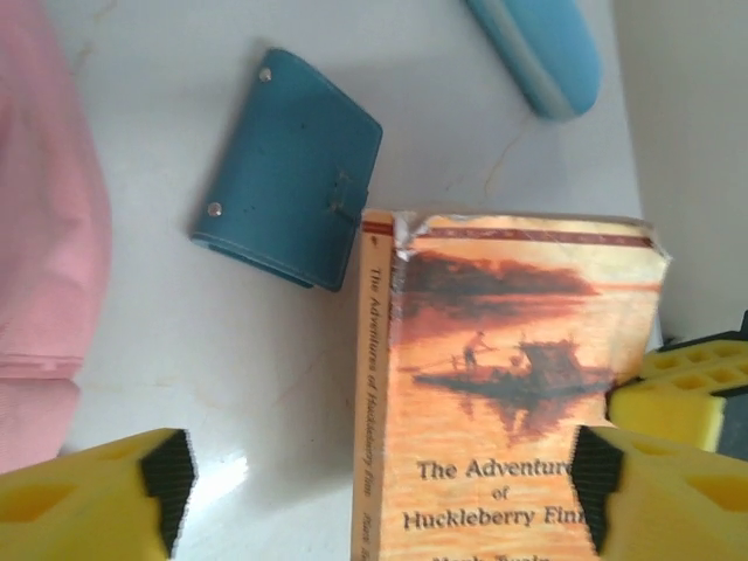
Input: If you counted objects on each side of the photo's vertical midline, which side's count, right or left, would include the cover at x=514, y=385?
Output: right
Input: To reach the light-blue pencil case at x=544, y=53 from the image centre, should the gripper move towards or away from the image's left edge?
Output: away from
